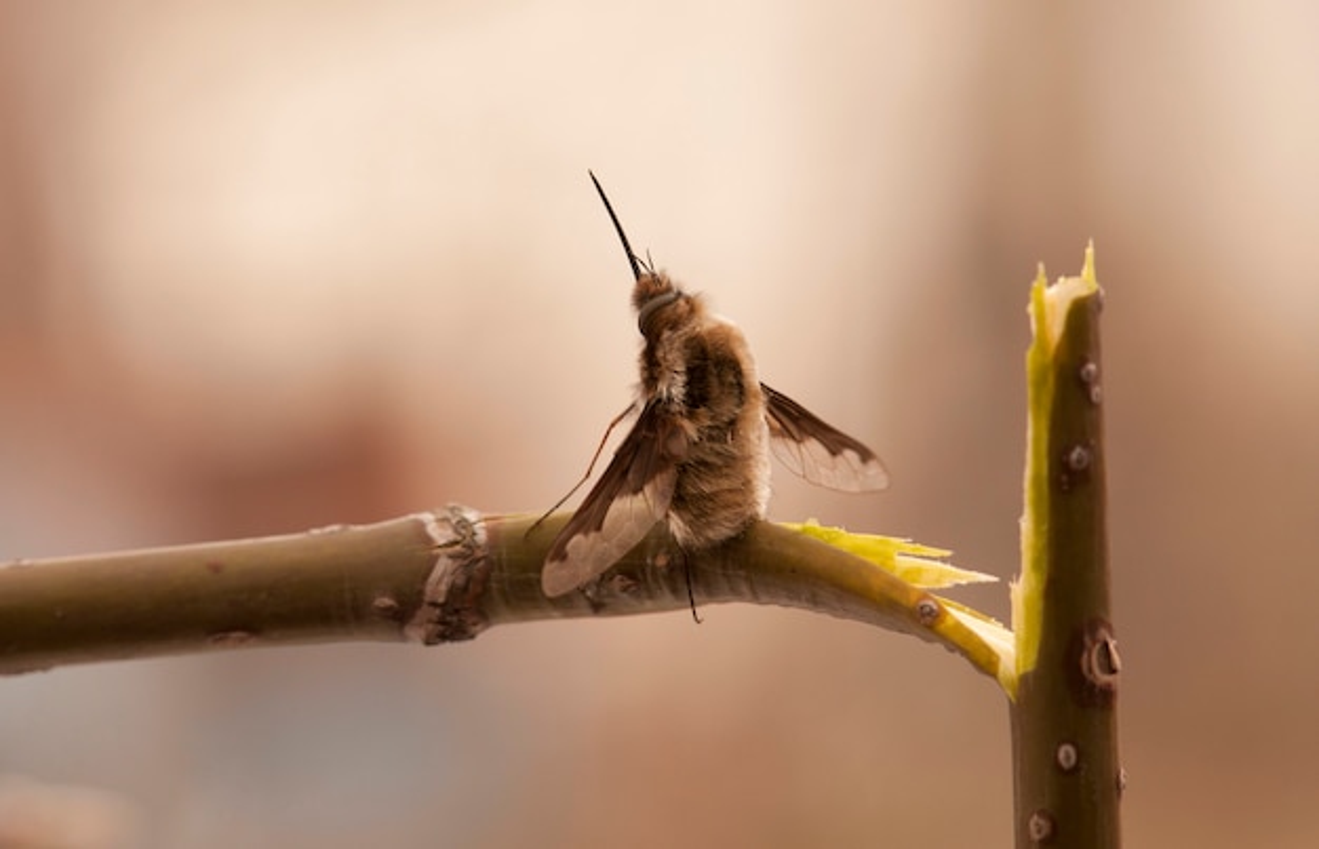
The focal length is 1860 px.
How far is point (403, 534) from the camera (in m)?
0.077
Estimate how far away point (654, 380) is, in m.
0.079
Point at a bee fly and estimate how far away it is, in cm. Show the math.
Position in the image: (694, 439)
Opposite edges: (559, 595), (749, 350)
Size in pixels = √((749 − 559)² + (595 − 350)²) = 310 px
Physical size ≈ 1.3 cm
Depth = focal length × physical size ÷ size in pixels = 1860 × 1.3 ÷ 310 = 7.8 cm
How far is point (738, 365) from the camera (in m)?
0.080
